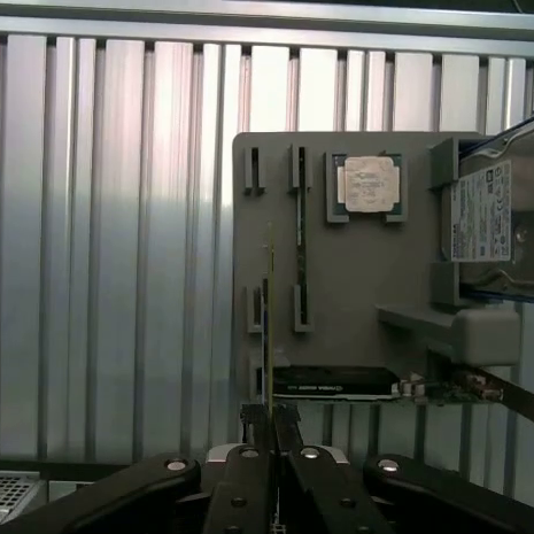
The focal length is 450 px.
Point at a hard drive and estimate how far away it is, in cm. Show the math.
Location: (524, 206)
Endpoints: (523, 124), (523, 296)
Span in the image = 296 - 124 = 172 px
Actual span ≈ 10.2 cm
Depth = focal length × actual span / span in the image = 450 × 10.2 / 172 = 26.7 cm
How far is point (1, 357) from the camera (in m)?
0.370
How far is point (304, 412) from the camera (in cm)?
37.8
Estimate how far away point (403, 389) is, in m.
0.308
